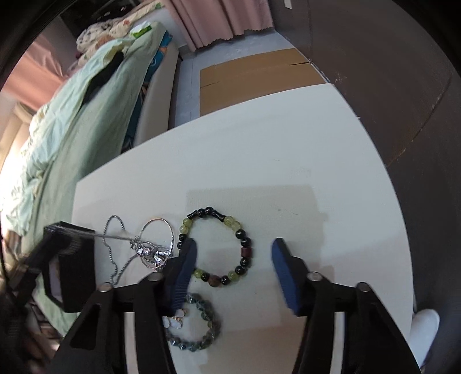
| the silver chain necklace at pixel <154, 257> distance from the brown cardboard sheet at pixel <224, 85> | 38 inches |
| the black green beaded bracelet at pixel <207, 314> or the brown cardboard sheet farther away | The brown cardboard sheet |
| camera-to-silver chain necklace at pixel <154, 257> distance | 6 inches |
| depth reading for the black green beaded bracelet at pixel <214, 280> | 5 inches |
